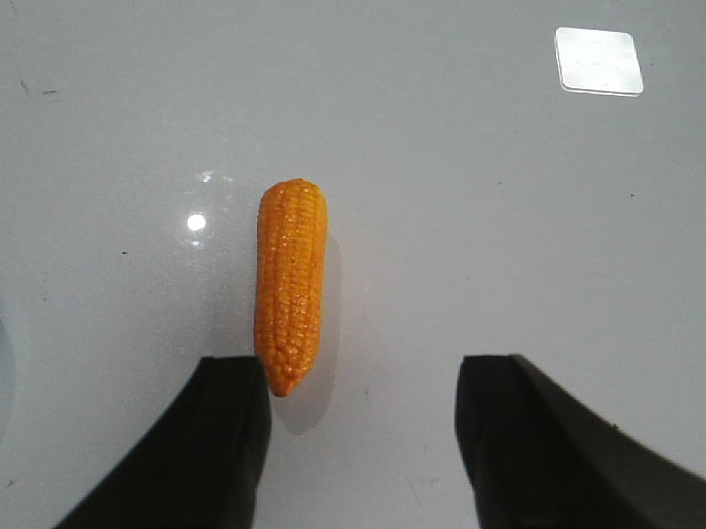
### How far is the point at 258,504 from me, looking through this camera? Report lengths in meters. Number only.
0.302

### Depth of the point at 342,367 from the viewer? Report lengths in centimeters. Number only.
33.9

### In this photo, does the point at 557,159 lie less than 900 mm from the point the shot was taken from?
Yes.

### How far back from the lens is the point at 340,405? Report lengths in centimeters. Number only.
32.9

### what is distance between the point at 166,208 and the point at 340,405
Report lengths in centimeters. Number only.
18.3

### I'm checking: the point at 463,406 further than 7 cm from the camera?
Yes.

